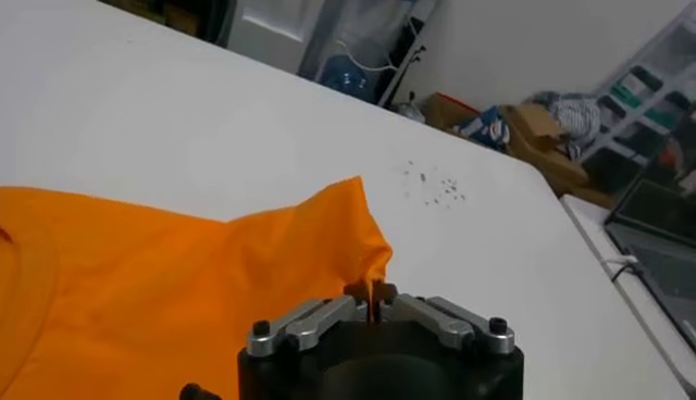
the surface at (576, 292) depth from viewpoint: 20 in
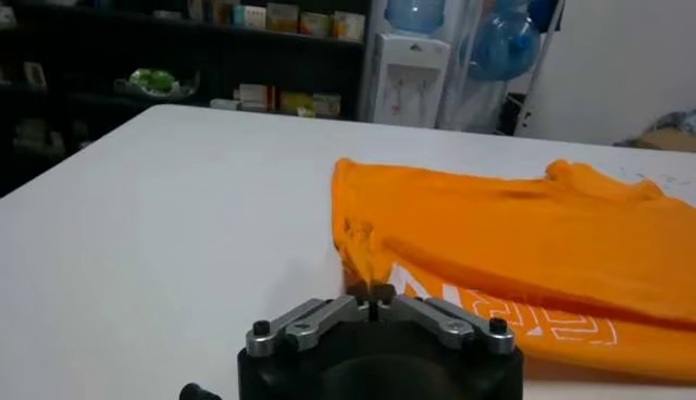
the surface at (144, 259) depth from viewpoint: 12 in
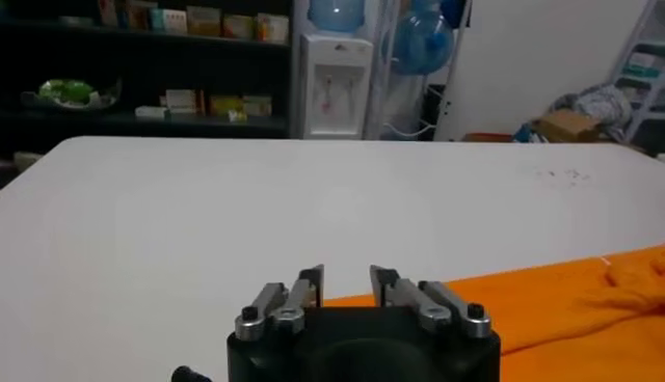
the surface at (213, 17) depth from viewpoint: 63 in
